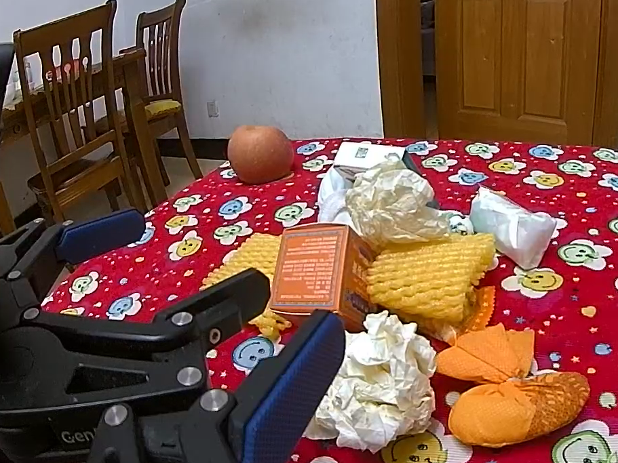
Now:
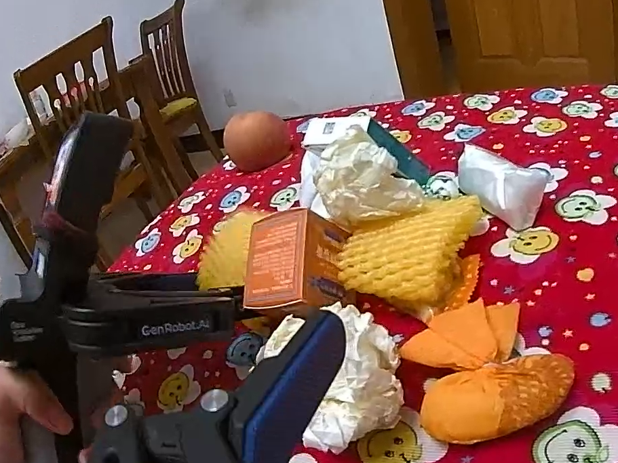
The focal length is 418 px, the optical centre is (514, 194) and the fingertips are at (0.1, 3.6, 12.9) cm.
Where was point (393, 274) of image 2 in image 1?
[423, 292]
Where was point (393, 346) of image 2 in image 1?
[434, 355]
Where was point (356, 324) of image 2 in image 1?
[403, 332]
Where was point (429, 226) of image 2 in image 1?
[457, 254]
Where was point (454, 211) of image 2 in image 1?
[478, 244]
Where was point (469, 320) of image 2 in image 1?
[492, 340]
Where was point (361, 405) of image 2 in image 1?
[402, 407]
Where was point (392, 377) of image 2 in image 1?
[428, 384]
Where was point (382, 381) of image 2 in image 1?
[422, 386]
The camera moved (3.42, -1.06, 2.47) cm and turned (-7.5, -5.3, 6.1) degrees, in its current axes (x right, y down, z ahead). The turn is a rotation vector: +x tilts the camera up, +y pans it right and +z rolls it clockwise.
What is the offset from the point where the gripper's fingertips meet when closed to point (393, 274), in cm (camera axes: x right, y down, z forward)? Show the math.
In image 1: (423, 292)
Lens distortion: small
Corrected for the turn = (423, 292) rotated by (7.5, 5.3, -6.1) degrees = (472, 241)
Parallax in x = 472 − 393 = 79 px
Pixels from centre = 472 − 514 = -42 px
Depth = (focal length × move right − pixels from centre × move ahead) ÷ parallax = (418 × 3.42 − (-42) × 2.47) ÷ 79 = (1429.56 − (-103.74)) ÷ 79 = 1533.3 ÷ 79 = 19.4 cm
Right of the camera ≈ -5.9 cm
Down from the camera ≈ 3.9 cm
From the fingertips = (right, down, depth) − fingertips = (-5.9, 3.9, 19.4) − (0.1, 3.6, 12.9) = (-6.0, 0.3, 6.5) cm
Is that point where the fingertips would close? no
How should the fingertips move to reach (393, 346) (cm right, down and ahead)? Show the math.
In image 1: (434, 355)
Lens distortion: large, but it mostly cancels out here
Corrected for the turn = (434, 355) rotated by (7.5, 5.3, -6.1) degrees = (490, 299)
Parallax in x = 490 − 393 = 97 px
Pixels from centre = 490 − 514 = -24 px
Depth = (focal length × move right − pixels from centre × move ahead) ÷ parallax = (418 × 3.42 − (-24) × 2.47) ÷ 97 = (1429.56 − (-59.28)) ÷ 97 = 1488.84 ÷ 97 = 15.3 cm
Right of the camera ≈ -4.8 cm
Down from the camera ≈ 6.0 cm
From the fingertips = (right, down, depth) − fingertips = (-4.8, 6.0, 15.3) − (0.1, 3.6, 12.9) = (-4.9, 2.4, 2.4) cm
Is that point where the fingertips would close? no
